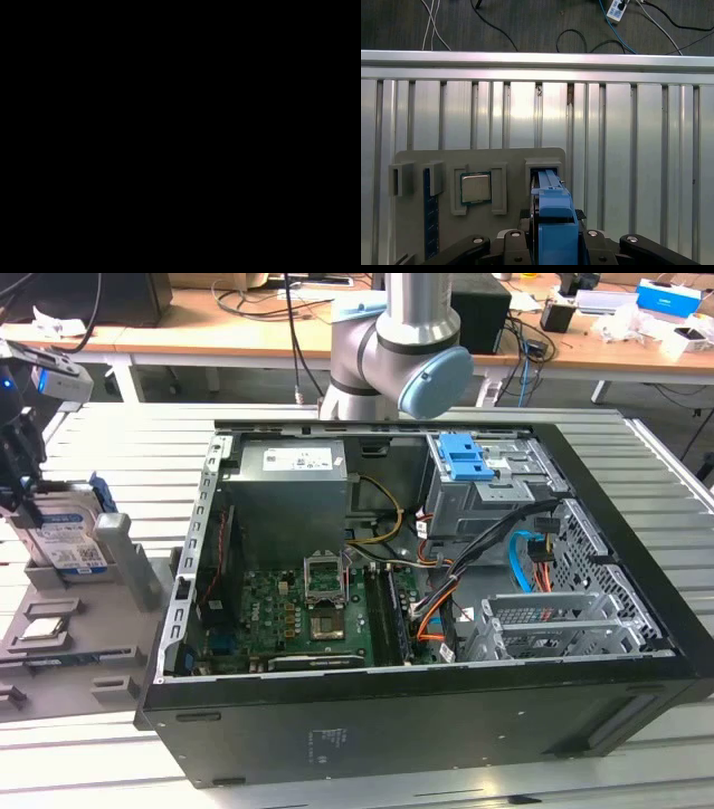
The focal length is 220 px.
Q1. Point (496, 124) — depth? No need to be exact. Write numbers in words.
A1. Two hundred seventy-four millimetres

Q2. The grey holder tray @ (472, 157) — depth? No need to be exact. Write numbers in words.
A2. Two hundred sixty-two millimetres

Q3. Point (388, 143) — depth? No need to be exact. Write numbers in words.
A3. Two hundred seventy-two millimetres

